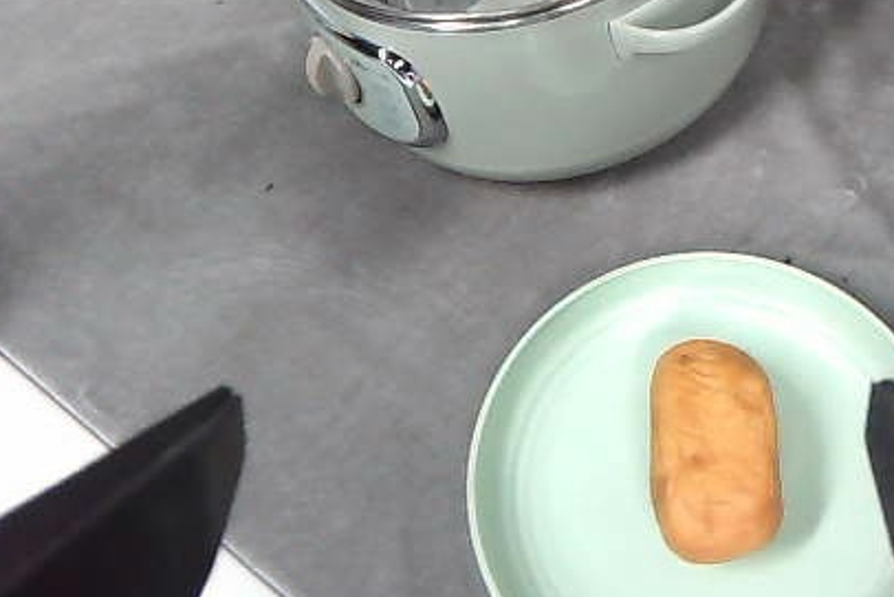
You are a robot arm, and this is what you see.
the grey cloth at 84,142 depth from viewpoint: 63.0cm
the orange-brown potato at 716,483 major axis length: 8.8cm
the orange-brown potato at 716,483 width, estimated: 5.0cm
